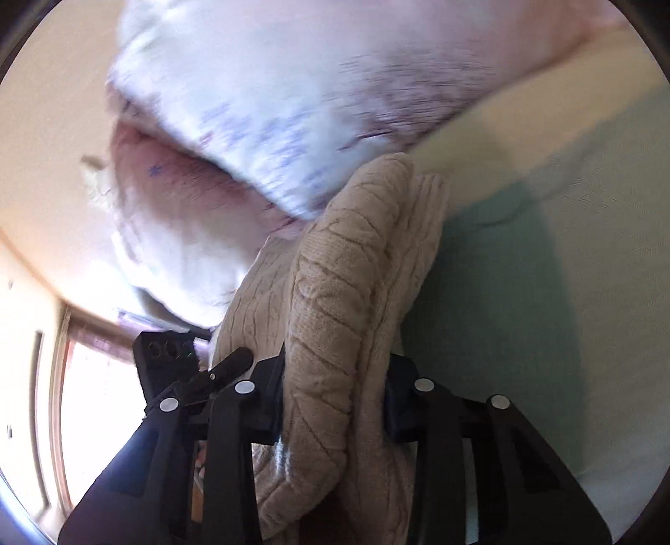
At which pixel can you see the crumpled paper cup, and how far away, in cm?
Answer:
I can't answer that: there isn't a crumpled paper cup in the photo.
